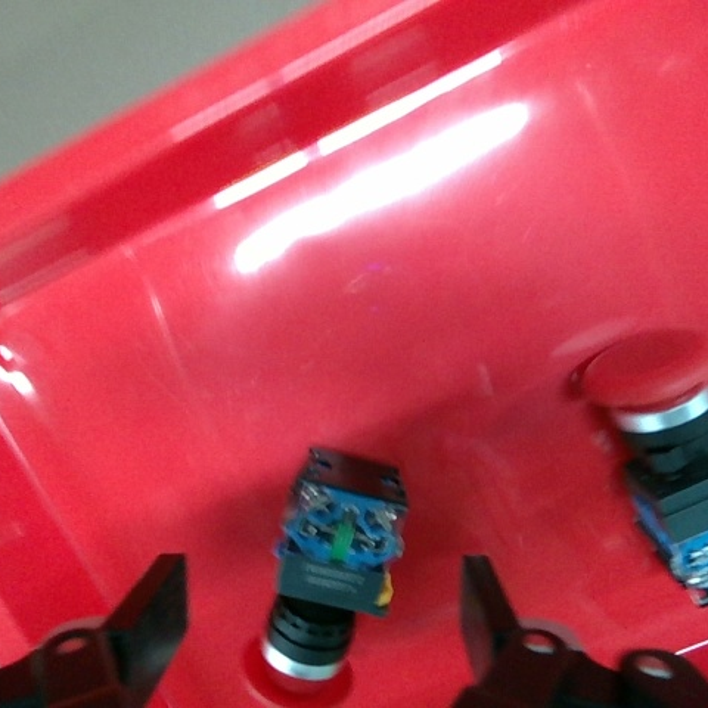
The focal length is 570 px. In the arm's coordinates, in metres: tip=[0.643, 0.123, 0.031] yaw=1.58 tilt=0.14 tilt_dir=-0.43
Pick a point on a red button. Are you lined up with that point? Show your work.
Red button: at (335, 567)
Going straight down, the gripper lands at: (324, 576)
Error right in the picture ≈ 0.003 m
Error up in the picture ≈ 0.004 m
Picture right, in the arm's axes = (cos(yaw), sin(yaw)) = (cos(1.58), sin(1.58)) = (-0.009, 1.000)
Picture up, in the arm's axes = (-sin(yaw), cos(yaw)) = (-1.000, -0.009)
Move = error right × picture right + error up × picture up = 0.003 × (-0.009, 1.000) + 0.004 × (-1.000, -0.009) = (-0.004, 0.003) m
New position = tip + move = (0.643, 0.123) + (-0.004, 0.003) = (0.639, 0.126) m
Length of the move = √((-0.004)² + 0.003²) = 0.005 m
Lined up (within 0.02 m)? 0.005 < 0.02, so yes
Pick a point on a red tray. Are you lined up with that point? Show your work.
Red tray: at (59, 295)
Going straight down, the gripper lands at: (324, 576)
Error right in the picture ≈ -0.090 m
Error up in the picture ≈ 0.079 m
Picture right, in the arm's axes = (cos(yaw), sin(yaw)) = (cos(1.58), sin(1.58)) = (-0.009, 1.000)
Picture up, in the arm's axes = (-sin(yaw), cos(yaw)) = (-1.000, -0.009)
Move = error right × picture right + error up × picture up = -0.090 × (-0.009, 1.000) + 0.079 × (-1.000, -0.009) = (-0.078, -0.091) m
New position = tip + move = (0.643, 0.123) + (-0.078, -0.091) = (0.565, 0.032) m
Length of the move = √((-0.078)² + (-0.091)²) = 0.120 m
Lined up (within 0.02 m)? 0.120 ≥ 0.02, so no
